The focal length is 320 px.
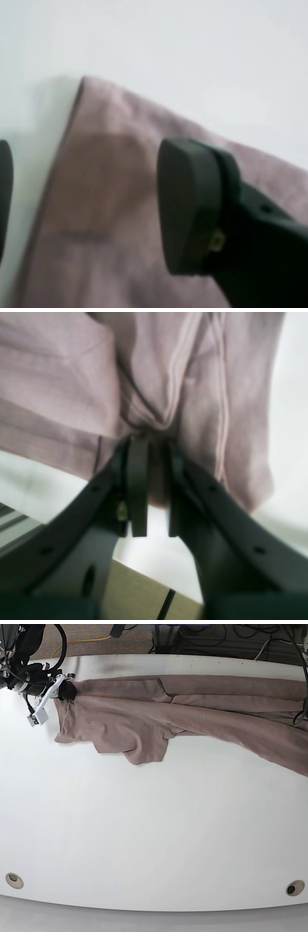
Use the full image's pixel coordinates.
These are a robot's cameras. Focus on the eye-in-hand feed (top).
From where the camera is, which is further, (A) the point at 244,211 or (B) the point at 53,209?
(B) the point at 53,209

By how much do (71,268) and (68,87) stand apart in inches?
3.15

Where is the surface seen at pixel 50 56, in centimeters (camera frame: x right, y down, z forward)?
(-4.7, -4.4, 14.1)

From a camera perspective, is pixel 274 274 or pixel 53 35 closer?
pixel 274 274

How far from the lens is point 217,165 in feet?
0.289

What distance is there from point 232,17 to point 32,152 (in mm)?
112

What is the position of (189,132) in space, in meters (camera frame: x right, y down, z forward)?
(0.015, -0.009, 0.150)

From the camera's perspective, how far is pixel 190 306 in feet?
0.450

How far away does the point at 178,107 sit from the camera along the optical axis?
0.495 ft

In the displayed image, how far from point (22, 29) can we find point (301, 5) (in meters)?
0.133

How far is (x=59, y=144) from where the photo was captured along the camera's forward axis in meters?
0.137

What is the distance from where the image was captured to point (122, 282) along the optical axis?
0.132m

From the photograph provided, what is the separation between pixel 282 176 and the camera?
0.159m

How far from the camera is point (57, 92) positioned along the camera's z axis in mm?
140

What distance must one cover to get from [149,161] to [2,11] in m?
0.093

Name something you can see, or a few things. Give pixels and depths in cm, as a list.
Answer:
- T-shirt (134, 292): 13.2 cm

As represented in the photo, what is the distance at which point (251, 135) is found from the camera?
15.7 cm
